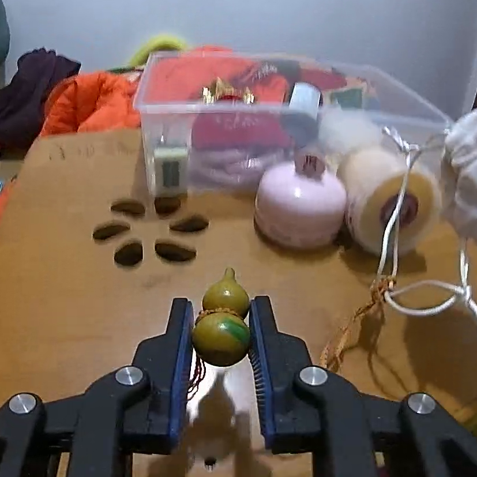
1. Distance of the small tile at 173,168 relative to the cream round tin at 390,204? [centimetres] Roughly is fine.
15 centimetres
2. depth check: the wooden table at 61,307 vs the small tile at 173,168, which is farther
the small tile
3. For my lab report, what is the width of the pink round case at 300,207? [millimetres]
58 millimetres
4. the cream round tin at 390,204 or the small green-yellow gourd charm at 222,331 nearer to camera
the small green-yellow gourd charm
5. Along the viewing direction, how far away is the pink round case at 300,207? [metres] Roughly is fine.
0.21 metres
